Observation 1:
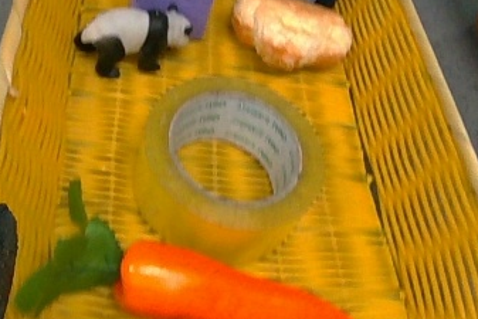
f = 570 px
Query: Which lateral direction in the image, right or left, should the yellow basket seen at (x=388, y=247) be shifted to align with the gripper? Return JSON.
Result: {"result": "left"}
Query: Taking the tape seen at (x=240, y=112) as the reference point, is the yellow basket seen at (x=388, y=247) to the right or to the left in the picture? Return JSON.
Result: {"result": "right"}
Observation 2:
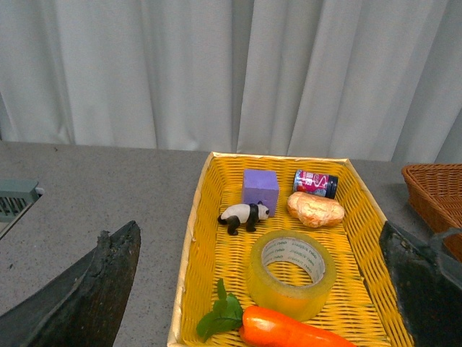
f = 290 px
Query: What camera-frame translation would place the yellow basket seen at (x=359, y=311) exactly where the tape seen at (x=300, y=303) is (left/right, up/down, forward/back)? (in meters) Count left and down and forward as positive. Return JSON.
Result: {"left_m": 0.087, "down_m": -0.028, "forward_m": -0.039}
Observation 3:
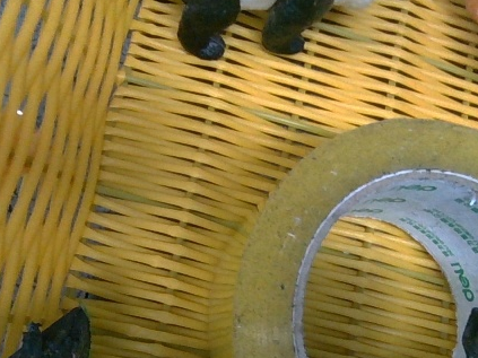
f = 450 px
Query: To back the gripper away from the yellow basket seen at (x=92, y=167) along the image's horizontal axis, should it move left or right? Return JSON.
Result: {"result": "right"}
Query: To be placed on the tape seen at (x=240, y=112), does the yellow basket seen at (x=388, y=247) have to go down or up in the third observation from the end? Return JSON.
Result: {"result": "up"}
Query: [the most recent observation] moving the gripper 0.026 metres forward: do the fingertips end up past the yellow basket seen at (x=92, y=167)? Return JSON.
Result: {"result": false}
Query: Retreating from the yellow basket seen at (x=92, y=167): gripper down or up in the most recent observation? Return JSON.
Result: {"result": "down"}
